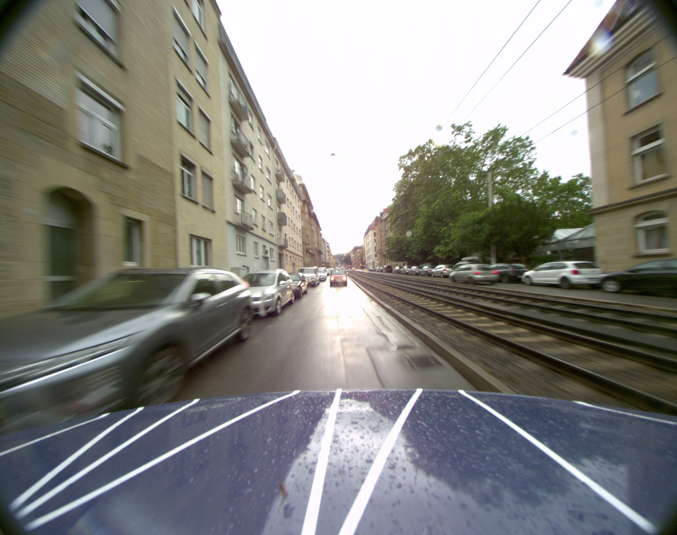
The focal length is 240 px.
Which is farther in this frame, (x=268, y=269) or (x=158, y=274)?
(x=268, y=269)

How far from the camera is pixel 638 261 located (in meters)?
12.9

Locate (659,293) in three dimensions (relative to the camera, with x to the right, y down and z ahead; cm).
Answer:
(1179, 85, 878)

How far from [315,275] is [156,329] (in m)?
18.2

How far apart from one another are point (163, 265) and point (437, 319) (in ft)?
33.8

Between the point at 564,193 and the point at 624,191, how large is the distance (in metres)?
41.4

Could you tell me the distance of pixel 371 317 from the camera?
8.68m

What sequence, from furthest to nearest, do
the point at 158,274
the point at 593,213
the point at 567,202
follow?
the point at 567,202
the point at 593,213
the point at 158,274

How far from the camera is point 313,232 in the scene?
62524 millimetres

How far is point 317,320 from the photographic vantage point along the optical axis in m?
7.73

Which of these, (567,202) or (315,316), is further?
(567,202)

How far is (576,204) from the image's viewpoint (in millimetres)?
44119

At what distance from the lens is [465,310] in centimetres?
931

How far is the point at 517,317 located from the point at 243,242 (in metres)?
16.3

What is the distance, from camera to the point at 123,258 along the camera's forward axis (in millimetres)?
7778

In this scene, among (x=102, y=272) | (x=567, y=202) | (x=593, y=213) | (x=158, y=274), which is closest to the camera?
(x=102, y=272)

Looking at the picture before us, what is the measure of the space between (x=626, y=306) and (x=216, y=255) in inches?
696

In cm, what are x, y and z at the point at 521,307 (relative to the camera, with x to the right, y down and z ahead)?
(719, 147, 942)

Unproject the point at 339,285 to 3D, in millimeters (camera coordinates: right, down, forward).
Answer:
(-24, 1381, 21765)

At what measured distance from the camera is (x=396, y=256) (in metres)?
47.6

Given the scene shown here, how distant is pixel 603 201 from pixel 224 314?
70.2 feet

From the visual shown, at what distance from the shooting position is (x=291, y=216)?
35072 millimetres
